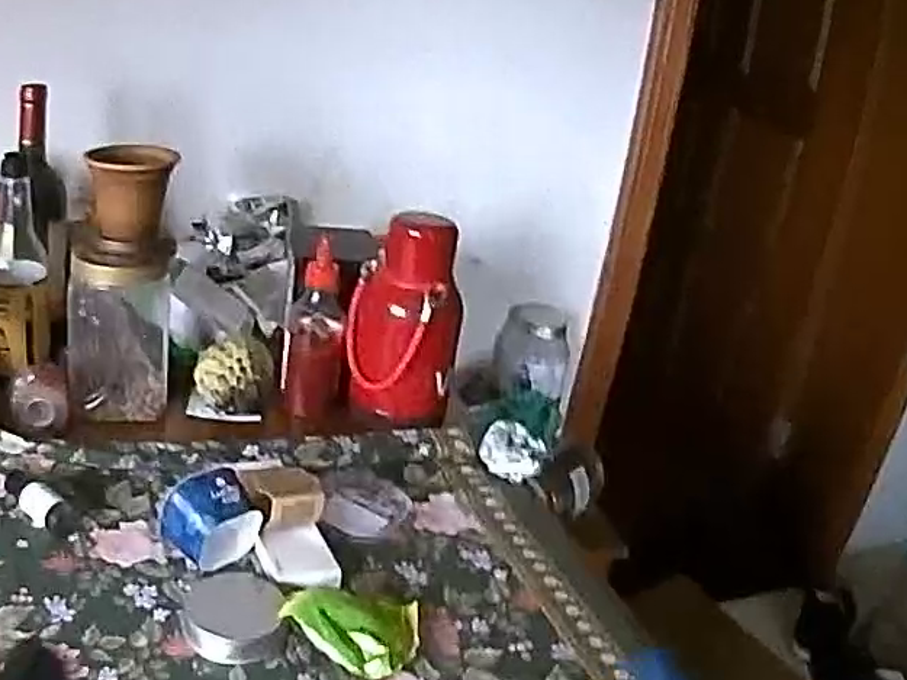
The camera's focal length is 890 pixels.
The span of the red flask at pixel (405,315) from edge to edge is 104 millimetres.
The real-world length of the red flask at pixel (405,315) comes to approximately 196 millimetres.
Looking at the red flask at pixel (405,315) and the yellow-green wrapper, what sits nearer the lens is the yellow-green wrapper.
